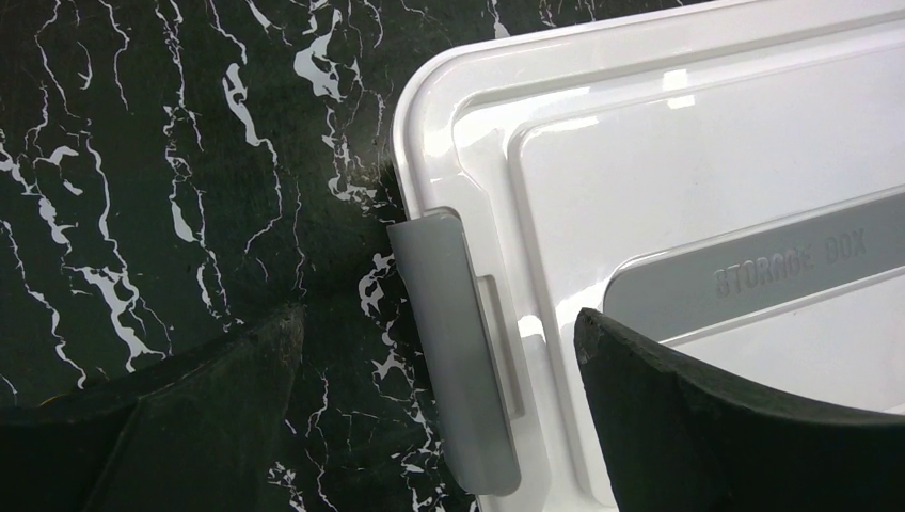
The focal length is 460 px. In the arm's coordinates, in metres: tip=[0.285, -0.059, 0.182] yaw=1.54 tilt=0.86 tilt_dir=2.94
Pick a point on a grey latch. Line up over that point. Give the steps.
Grey latch: pixel (459, 363)
Spot straight below the gripper: (431, 310)
Error right in the image ≈ 0.011 m
Error up in the image ≈ -0.019 m
Image right, in the arm's axes = (cos(yaw), sin(yaw)) = (cos(1.54), sin(1.54)) = (0.031, 1.000)
Image up, in the arm's axes = (-sin(yaw), cos(yaw)) = (-1.000, 0.031)
Move = error right × image right + error up × image up = 0.011 × (0.031, 1.000) + (-0.019) × (-1.000, 0.031) = (0.019, 0.010) m
New position = tip + move = (0.285, -0.059) + (0.019, 0.010) = (0.304, -0.049) m
Length of the move = √(0.019² + 0.010²) = 0.021 m
Lined up before moving (within 0.02 m)? 0.021 ≥ 0.02, so no
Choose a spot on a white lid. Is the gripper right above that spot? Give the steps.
White lid: pixel (683, 160)
Spot straight below the gripper: (431, 310)
Error right in the image ≈ 0.099 m
Error up in the image ≈ 0.055 m
Image right, in the arm's axes = (cos(yaw), sin(yaw)) = (cos(1.54), sin(1.54)) = (0.031, 1.000)
Image up, in the arm's axes = (-sin(yaw), cos(yaw)) = (-1.000, 0.031)
Move = error right × image right + error up × image up = 0.099 × (0.031, 1.000) + 0.055 × (-1.000, 0.031) = (-0.052, 0.101) m
New position = tip + move = (0.285, -0.059) + (-0.052, 0.101) = (0.233, 0.042) m
Length of the move = √((-0.052)² + 0.101²) = 0.114 m
Lined up (within 0.02 m)? 0.114 ≥ 0.02, so no
